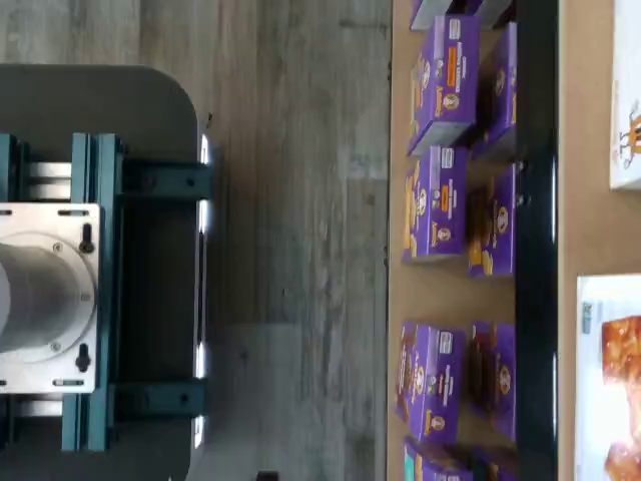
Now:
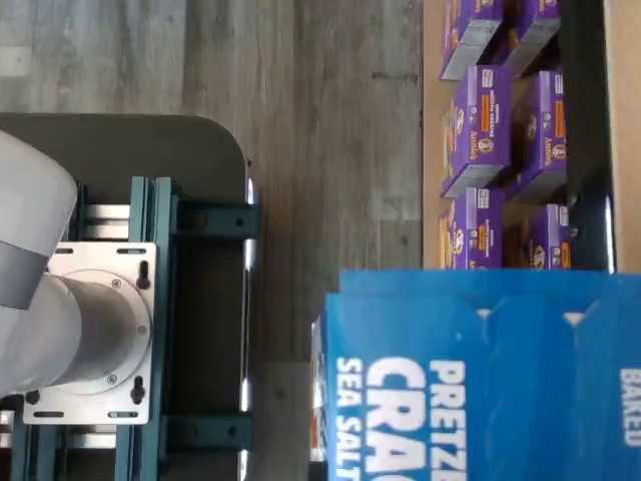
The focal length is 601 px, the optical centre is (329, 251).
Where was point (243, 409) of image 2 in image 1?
[198, 375]
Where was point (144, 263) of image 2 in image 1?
[87, 225]
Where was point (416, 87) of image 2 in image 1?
[385, 37]
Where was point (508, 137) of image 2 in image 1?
[474, 93]
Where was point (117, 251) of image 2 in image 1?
[58, 212]
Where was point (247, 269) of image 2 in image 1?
[202, 230]
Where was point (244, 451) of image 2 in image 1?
[200, 416]
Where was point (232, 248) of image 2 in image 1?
[186, 209]
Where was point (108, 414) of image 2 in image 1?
[53, 382]
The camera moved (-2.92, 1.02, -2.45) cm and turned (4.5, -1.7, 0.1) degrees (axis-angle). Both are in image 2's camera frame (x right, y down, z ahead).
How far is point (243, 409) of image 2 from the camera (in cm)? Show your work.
Same point in image 1: (198, 375)
Lens distortion: small
Corrected for the turn = (198, 375) rotated by (-4.5, 1.7, -0.1) degrees = (214, 424)
Shift in x = 214 − 243 = -29 px
Pixels from centre = 214 − 329 = -115 px
Depth = (focal length × move right − pixels from centre × move ahead) / shift = (601 × (-2.92) − (-115) × (-2.45)) / (-29) = (-1754.92 − 281.75) / (-29) = -2036.67 / (-29) = 70.2 cm
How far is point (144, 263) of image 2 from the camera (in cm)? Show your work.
Same point in image 1: (87, 225)
Lens distortion: small
Corrected for the turn = (87, 225) rotated by (-4.5, 1.7, -0.1) degrees = (108, 273)
Shift in x = 108 − 144 = -36 px
Pixels from centre = 108 − 329 = -221 px
Depth = (focal length × move right − pixels from centre × move ahead) / shift = (601 × (-2.92) − (-221) × (-2.45)) / (-36) = (-1754.92 − 541.45) / (-36) = -2296.37 / (-36) = 63.8 cm
